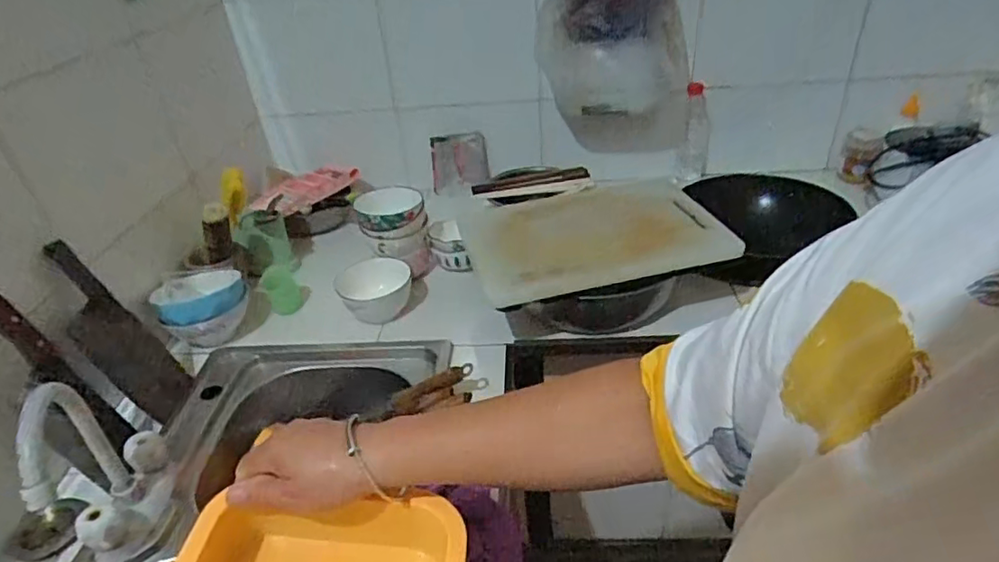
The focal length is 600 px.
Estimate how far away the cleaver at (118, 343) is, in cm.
84.1
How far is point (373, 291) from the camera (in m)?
1.003
